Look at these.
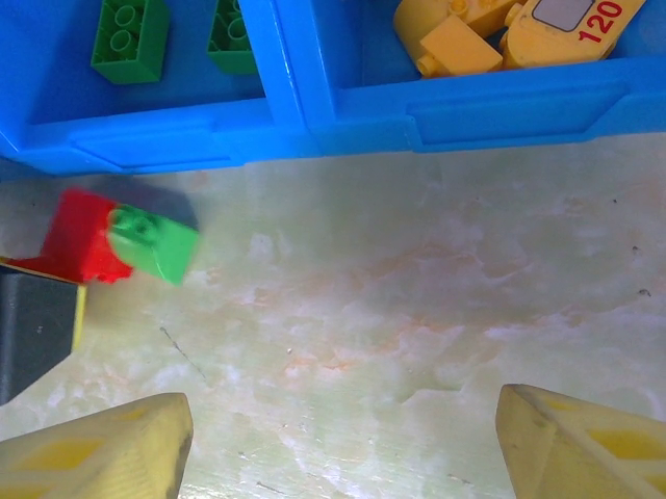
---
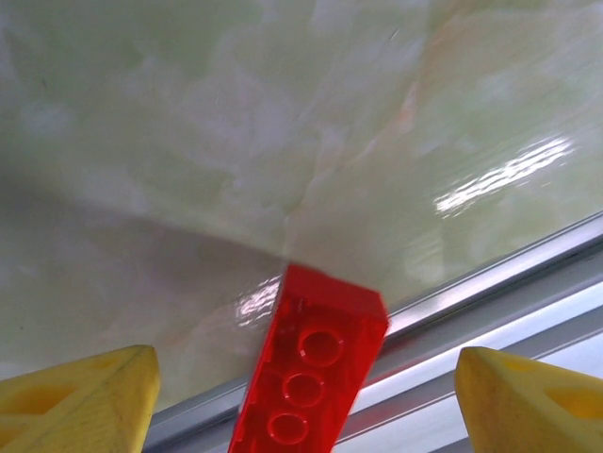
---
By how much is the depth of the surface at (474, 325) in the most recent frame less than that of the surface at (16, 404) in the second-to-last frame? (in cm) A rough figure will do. 10 centimeters
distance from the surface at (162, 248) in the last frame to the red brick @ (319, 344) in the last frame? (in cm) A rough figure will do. 6 centimeters
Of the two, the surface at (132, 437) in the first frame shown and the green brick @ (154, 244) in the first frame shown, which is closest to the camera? the surface at (132, 437) in the first frame shown
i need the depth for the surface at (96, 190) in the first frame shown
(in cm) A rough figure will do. 24 centimeters
